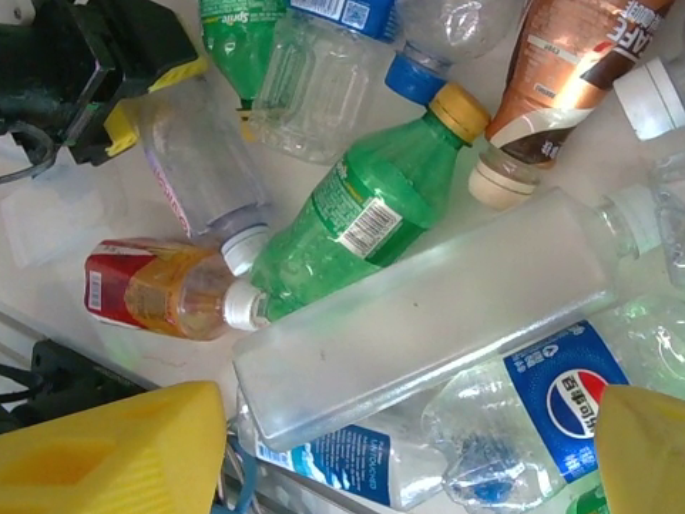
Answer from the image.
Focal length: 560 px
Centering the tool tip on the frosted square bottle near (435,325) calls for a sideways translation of 1.1cm to the right.
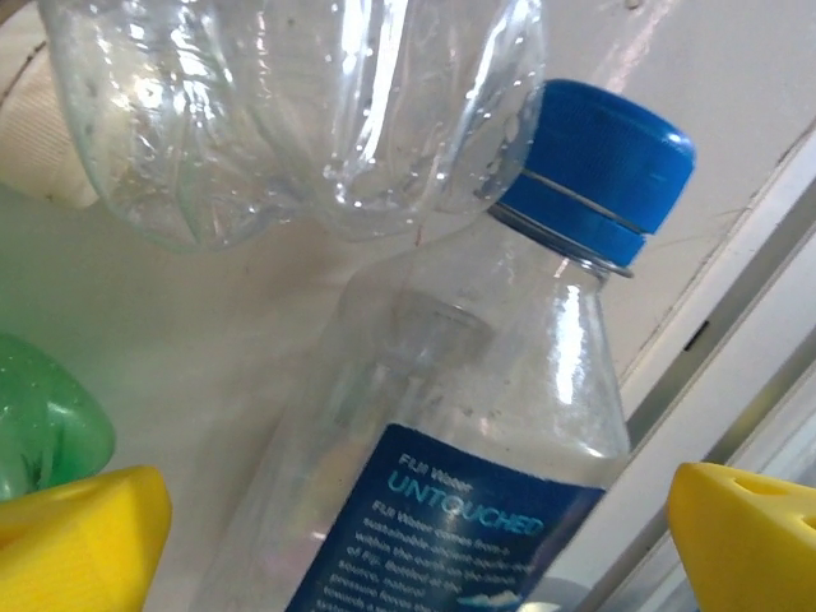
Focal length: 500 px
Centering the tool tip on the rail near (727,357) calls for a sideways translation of 8.5cm to the right.
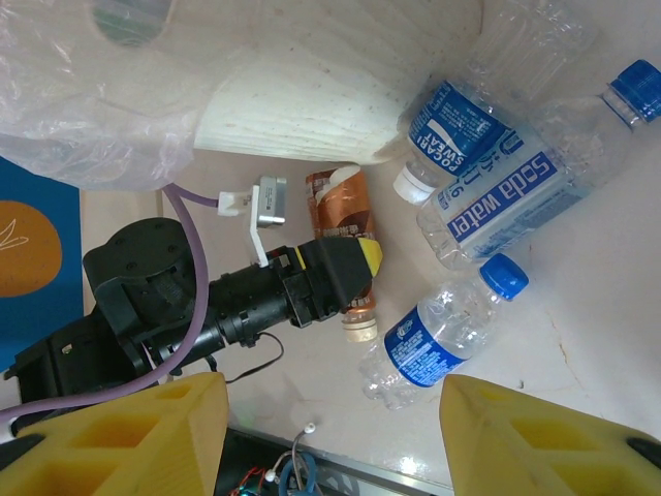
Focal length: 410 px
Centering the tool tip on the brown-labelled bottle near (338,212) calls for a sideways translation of 0.5cm to the right.
